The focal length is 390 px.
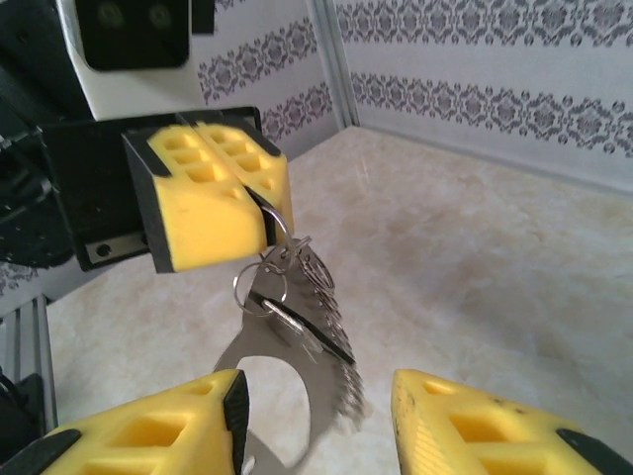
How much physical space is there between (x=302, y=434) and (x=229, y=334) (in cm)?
17.3

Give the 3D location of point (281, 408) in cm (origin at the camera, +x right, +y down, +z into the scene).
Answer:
(-3.6, 17.2, 40.0)

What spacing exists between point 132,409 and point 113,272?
2.298 ft

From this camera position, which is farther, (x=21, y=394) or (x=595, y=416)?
(x=21, y=394)

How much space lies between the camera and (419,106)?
0.74m

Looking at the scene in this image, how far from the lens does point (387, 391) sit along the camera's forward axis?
1.255 ft

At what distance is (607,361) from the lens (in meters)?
0.34

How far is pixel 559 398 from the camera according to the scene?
33.4 centimetres

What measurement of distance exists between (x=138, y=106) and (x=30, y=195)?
111mm

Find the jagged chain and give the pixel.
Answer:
(330,297)

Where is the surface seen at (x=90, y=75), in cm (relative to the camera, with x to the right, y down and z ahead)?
(-9.3, -6.8, 15.9)

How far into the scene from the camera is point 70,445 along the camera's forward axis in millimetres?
61

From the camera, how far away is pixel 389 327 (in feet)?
1.45

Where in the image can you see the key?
[307, 332]

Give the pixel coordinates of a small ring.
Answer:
(260, 287)

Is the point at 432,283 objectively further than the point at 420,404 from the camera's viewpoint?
Yes

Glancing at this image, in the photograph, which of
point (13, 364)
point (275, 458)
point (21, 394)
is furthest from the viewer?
point (13, 364)

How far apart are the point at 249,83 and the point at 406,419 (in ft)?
2.60

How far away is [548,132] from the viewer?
561 mm

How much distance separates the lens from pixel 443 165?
65.9cm
